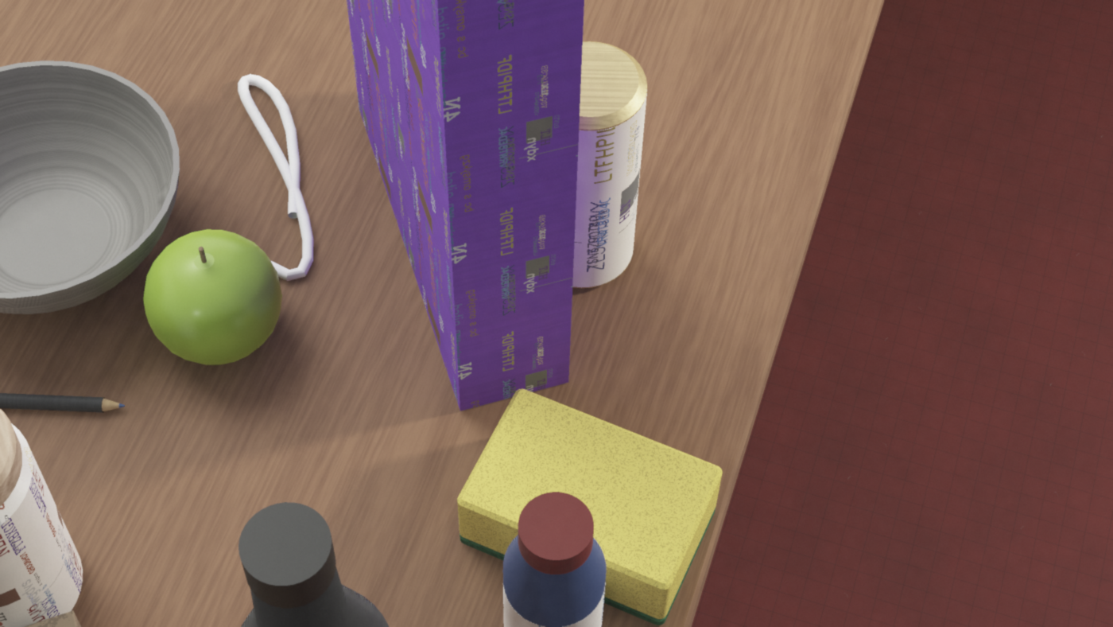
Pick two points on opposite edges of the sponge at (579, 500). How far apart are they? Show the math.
Actual span ≈ 10.6 cm
Edges: (479, 458), (697, 550)
Apparent span = √((697 − 479)² + (550 − 458)²) = 237 px
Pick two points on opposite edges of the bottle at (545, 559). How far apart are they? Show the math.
Actual span ≈ 4.1 cm
Edges: (504, 559), (604, 559)
Apparent span = 604 − 504 = 100 px
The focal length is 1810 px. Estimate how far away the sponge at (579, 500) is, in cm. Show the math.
Distance = focal length × actual span / apparent span = 1810 × 10.6 / 237 = 81.0 cm
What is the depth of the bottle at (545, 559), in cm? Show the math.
Distance = focal length × actual span / apparent span = 1810 × 4.1 / 100 = 74.2 cm
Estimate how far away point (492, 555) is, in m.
0.837
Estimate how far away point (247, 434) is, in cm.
87.2
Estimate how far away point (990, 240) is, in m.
1.803
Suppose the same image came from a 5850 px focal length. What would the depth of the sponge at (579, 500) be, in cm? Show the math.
Distance = focal length × actual span / apparent span = 5850 × 10.6 / 237 = 261.6 cm
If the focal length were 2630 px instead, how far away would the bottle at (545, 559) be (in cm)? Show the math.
Distance = focal length × actual span / apparent span = 2630 × 4.1 / 100 = 107.8 cm
